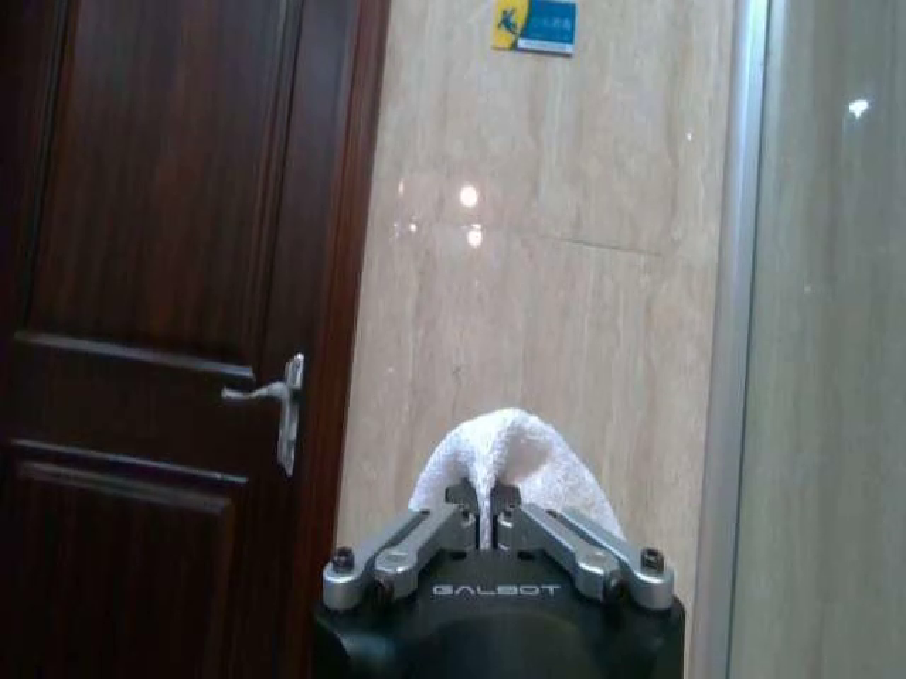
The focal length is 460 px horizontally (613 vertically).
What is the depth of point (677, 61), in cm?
65.1
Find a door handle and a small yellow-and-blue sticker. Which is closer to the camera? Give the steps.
Door handle: pixel (288, 389), depth ≈ 75.4 cm
Small yellow-and-blue sticker: pixel (517, 28), depth ≈ 66.4 cm
Comparison: 66.4 < 75.4
Closer: small yellow-and-blue sticker
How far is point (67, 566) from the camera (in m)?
0.762
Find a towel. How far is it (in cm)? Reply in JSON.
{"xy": [507, 446], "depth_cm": 22.9}
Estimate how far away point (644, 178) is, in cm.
64.6
